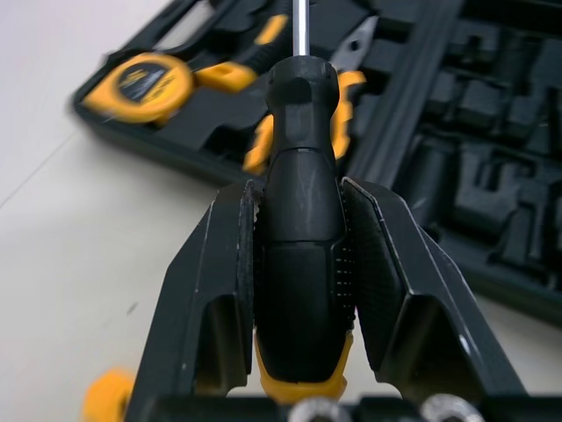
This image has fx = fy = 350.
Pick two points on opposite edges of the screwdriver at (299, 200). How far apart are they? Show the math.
Actual size: about 1.9 cm
Endpoints: (261, 201), (340, 200)
Apparent size = sqrt((340 - 261)^2 + (201 - 200)^2) = 79 px
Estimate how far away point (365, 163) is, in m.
0.179
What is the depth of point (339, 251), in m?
0.075
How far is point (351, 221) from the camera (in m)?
0.081
